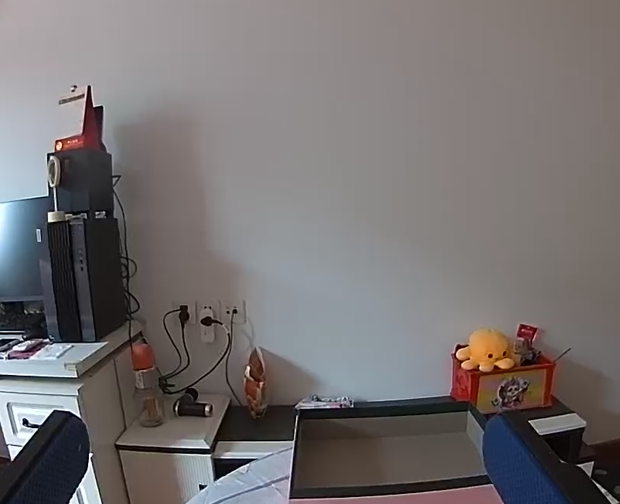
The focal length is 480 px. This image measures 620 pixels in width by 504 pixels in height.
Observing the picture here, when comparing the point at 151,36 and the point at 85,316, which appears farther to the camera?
the point at 151,36

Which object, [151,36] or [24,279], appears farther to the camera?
[151,36]

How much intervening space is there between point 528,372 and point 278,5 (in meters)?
1.554

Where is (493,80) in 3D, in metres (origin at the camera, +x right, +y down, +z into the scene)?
(0.689, -0.642, 1.609)

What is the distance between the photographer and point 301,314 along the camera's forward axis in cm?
163.5

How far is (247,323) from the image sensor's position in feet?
5.361

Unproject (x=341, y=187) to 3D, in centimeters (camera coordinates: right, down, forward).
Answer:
(10.7, -22.0, 161.7)

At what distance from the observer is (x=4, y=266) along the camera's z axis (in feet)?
4.743

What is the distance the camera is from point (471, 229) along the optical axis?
1.632m

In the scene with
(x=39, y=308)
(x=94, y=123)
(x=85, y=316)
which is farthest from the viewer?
(x=39, y=308)

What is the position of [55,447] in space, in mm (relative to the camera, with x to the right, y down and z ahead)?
(-55, 42, 87)

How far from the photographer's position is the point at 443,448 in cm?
66.6

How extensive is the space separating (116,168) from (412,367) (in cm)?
128.2

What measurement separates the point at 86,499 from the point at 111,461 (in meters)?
0.142

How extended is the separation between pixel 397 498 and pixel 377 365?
1.176 metres

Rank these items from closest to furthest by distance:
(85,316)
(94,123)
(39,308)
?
(85,316) < (94,123) < (39,308)

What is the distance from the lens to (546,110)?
161.7 centimetres

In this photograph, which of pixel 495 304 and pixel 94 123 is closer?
pixel 94 123

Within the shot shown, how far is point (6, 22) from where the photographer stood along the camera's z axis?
156.5cm

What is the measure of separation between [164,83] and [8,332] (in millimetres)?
1040

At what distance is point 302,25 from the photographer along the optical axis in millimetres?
1588

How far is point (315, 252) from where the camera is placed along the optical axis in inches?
64.01

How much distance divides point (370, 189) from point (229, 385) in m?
0.846
